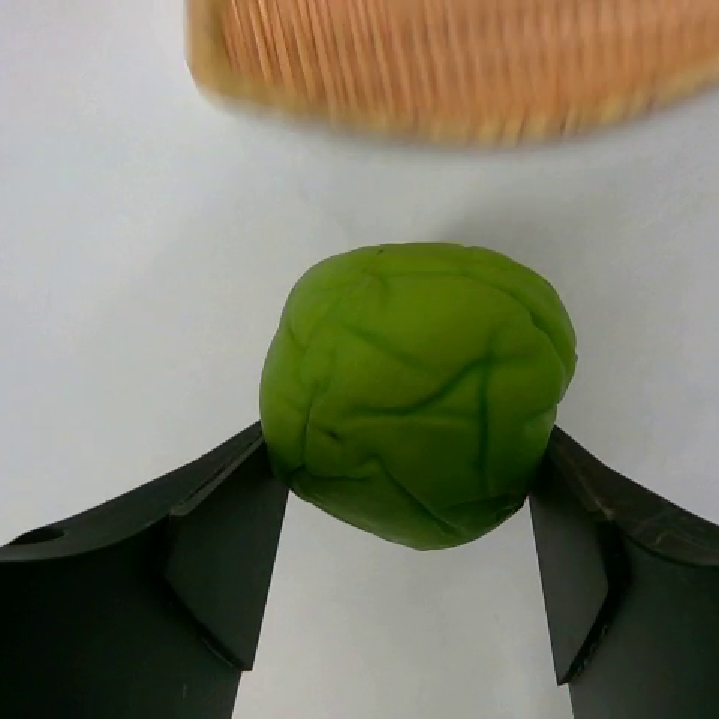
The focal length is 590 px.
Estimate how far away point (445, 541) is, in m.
0.123
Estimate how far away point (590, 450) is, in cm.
28.6
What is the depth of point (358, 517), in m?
0.119
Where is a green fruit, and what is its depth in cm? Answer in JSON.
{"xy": [418, 367], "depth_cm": 10.4}
